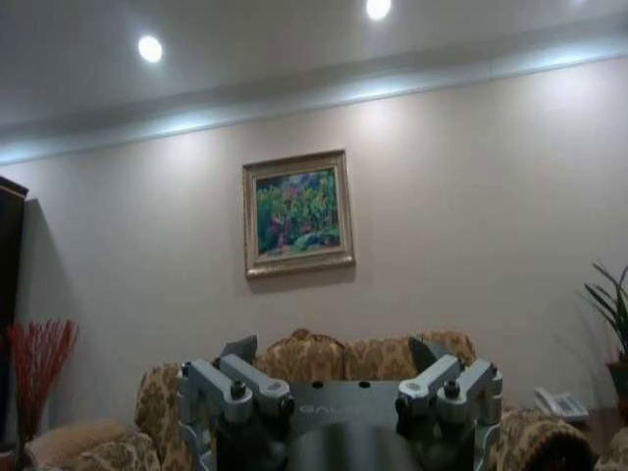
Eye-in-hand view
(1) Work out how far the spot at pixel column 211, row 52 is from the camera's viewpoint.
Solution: About 7.7 feet.
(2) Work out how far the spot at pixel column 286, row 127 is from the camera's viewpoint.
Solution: About 8.5 feet.
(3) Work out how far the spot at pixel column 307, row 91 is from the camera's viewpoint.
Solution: About 8.6 feet.
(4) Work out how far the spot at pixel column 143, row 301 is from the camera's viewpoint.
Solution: About 8.0 feet.
